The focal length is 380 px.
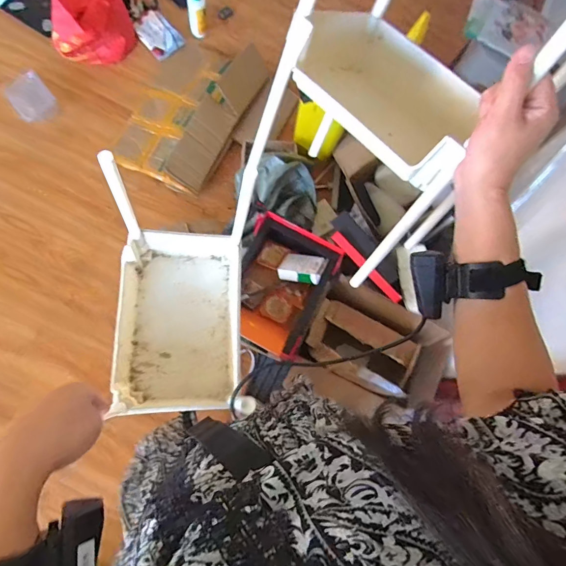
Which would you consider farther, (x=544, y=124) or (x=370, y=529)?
(x=544, y=124)

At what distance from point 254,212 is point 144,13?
1310mm

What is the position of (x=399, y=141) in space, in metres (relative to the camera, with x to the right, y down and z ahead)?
(0.184, -0.224, 0.600)

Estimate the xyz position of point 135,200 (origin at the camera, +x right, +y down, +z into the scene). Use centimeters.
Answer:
(-60.4, -33.9, 155.5)

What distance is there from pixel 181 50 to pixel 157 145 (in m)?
0.608

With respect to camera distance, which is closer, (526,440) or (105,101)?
(526,440)

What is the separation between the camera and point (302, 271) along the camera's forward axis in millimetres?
1197

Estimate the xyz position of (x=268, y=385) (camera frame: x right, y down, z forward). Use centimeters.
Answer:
(-5.4, 36.7, 135.8)

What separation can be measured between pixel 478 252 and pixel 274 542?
0.309m

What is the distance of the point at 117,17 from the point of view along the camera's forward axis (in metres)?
1.656

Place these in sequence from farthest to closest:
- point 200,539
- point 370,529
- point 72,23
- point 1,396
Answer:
point 72,23 > point 1,396 > point 200,539 > point 370,529

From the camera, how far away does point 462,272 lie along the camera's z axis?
1.254 feet

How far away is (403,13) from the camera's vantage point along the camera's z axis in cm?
198.1

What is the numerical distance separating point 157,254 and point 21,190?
3.867 feet

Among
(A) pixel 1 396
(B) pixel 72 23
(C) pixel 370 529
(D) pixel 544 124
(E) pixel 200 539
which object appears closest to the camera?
(C) pixel 370 529

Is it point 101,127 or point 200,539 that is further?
point 101,127

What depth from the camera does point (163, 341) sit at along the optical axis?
665mm

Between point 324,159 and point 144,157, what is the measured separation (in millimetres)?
738

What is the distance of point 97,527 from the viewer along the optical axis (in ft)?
0.951

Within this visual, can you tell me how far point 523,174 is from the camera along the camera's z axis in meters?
1.278

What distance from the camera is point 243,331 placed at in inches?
42.73

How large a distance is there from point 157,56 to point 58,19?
38.7cm

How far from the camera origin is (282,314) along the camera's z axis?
3.929 feet
